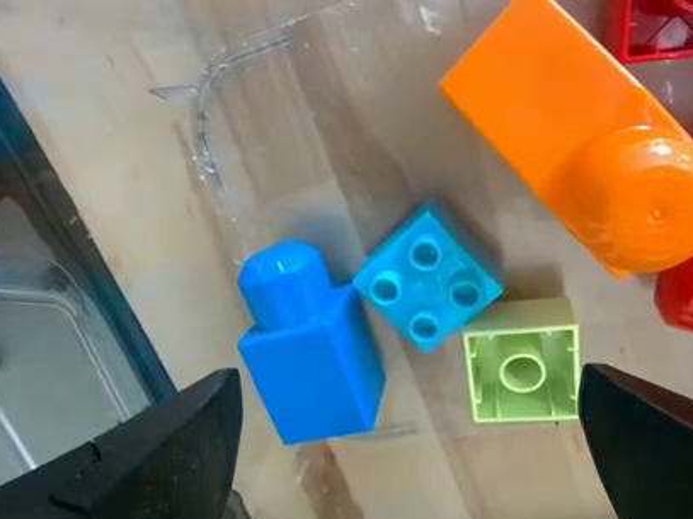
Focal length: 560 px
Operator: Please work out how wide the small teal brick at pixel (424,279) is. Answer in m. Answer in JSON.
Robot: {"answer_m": 0.034}
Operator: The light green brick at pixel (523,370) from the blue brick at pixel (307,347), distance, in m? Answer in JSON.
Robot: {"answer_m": 0.065}
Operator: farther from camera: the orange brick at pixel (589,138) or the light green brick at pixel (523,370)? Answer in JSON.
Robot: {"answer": "light green brick"}
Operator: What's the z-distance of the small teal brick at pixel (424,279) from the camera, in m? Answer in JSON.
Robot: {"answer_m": 0.160}
